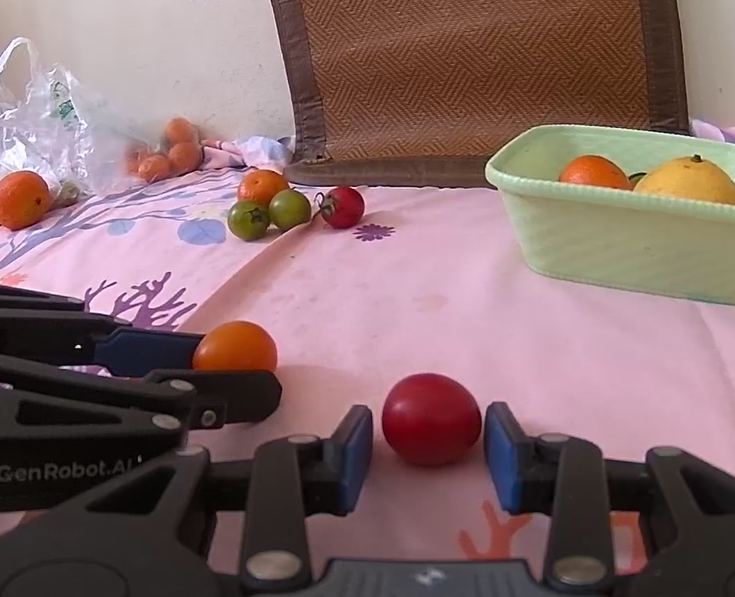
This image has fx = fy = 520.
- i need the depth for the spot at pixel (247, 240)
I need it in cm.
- about 34.0 cm
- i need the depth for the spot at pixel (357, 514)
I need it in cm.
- about 14.6 cm
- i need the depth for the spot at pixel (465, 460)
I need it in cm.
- about 15.2 cm
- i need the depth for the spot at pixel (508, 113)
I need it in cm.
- about 45.2 cm
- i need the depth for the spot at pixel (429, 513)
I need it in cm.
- about 14.2 cm
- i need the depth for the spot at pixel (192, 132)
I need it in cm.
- about 59.5 cm
